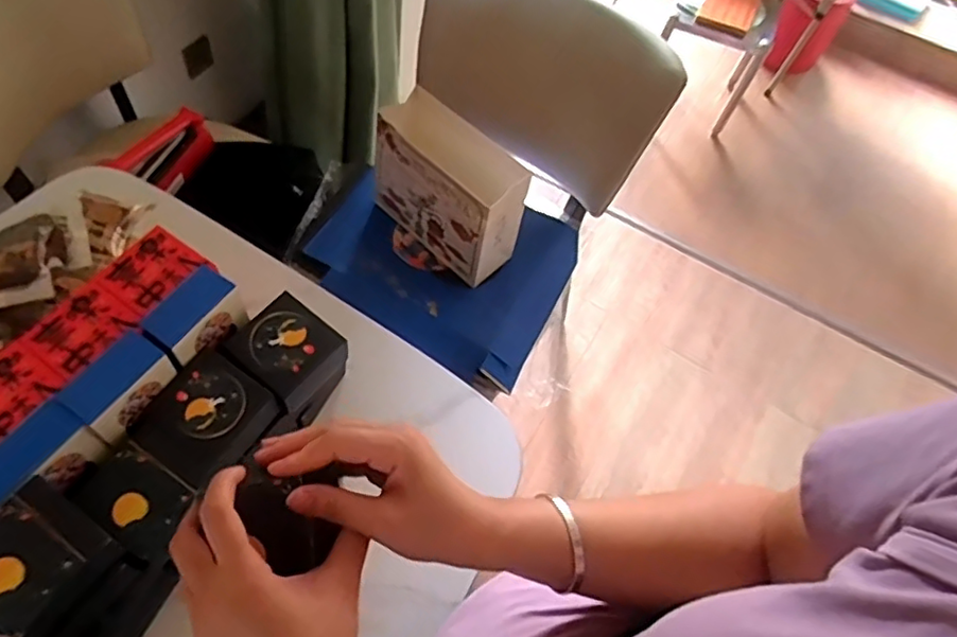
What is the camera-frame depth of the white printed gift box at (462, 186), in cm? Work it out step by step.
Edges: (377, 122), (515, 244)
True size across the view ≈ 31.7 cm
Apparent size = √((515 − 377)² + (244 − 122)²) = 184 px
Focal length ≈ 640 px
Distance from the camera = focal length × true size ÷ apparent size = 640 × 31.7 ÷ 184 = 110.3 cm
